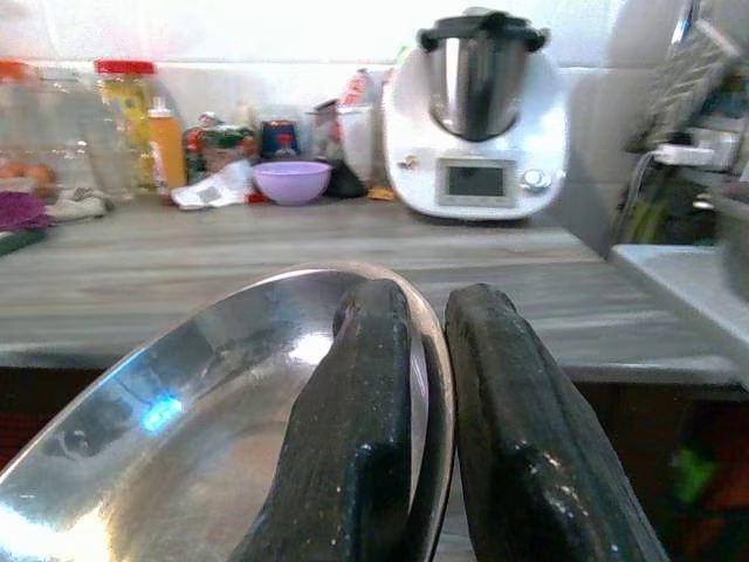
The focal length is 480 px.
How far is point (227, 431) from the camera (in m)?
0.182
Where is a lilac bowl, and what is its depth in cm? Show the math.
Location: (291, 180)
Edges: (254, 183), (328, 183)
Size in the image = 328 - 254 = 74 px
Real size ≈ 12.8 cm
Depth = focal length * real size / size in the image = 480 * 12.8 / 74 = 83.0 cm
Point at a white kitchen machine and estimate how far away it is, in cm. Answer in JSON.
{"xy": [474, 116], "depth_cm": 72.3}
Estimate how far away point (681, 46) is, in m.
0.816
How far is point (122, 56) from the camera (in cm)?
89.8
